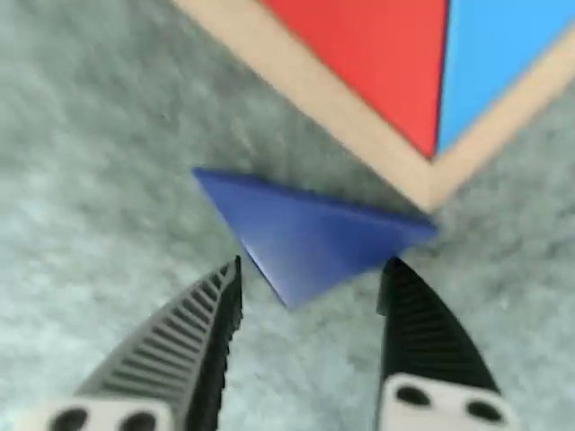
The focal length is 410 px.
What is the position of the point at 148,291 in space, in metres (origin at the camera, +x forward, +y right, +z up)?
(0.121, -0.038, -0.024)

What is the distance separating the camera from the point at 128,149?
0.318 feet

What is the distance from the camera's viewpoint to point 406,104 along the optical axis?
0.292 ft

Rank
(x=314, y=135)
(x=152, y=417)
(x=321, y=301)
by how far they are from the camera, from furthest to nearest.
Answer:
(x=321, y=301) > (x=314, y=135) > (x=152, y=417)

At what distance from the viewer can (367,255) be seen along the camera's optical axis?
4.57 inches

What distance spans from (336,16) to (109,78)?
0.049 metres

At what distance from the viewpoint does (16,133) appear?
0.094 m

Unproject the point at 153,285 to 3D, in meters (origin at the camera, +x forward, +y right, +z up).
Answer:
(0.120, -0.037, -0.022)

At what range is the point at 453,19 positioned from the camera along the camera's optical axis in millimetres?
80

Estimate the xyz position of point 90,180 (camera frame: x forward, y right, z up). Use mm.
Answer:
(101, -46, 7)

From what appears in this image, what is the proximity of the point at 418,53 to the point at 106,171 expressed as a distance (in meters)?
0.075

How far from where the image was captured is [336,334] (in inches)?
5.37

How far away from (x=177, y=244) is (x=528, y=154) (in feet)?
0.303

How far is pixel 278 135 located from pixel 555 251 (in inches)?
3.60

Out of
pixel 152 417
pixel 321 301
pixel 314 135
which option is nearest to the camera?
pixel 152 417

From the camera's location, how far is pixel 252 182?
103mm

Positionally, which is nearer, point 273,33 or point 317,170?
point 273,33

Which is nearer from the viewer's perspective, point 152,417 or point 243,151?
point 152,417

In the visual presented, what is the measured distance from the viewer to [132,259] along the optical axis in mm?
114

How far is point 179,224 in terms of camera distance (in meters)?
0.109

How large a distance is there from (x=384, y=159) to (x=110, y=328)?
0.098 meters

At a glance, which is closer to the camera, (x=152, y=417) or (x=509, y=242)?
(x=152, y=417)

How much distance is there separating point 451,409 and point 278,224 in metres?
0.057
